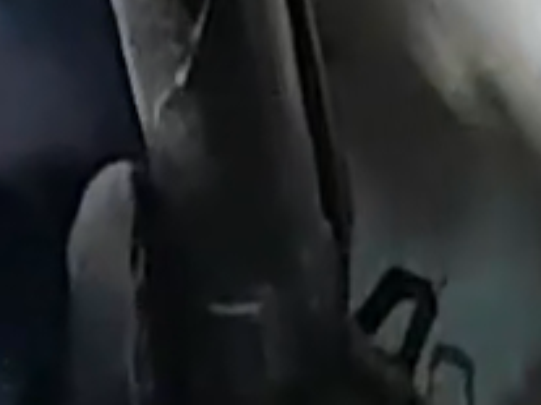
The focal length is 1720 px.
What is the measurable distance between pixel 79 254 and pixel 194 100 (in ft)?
0.197

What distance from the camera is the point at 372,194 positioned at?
0.859m

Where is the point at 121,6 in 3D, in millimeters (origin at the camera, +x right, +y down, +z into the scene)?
(-46, -61, 534)

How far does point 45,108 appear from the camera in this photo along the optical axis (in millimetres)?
586

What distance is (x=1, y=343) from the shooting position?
0.510m

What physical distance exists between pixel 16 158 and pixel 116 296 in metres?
0.061

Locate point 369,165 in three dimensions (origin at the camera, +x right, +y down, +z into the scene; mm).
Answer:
(48, -18, 852)

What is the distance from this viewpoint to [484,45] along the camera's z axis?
734 millimetres

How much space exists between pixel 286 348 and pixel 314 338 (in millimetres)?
16

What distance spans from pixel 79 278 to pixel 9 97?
0.274ft

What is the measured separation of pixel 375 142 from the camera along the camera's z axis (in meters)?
0.844

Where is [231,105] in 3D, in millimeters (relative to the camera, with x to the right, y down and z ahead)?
(-12, -30, 543)

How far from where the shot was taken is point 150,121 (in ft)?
1.827

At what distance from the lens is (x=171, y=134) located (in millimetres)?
553

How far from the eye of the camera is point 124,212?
543 millimetres

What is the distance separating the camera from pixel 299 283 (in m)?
0.606
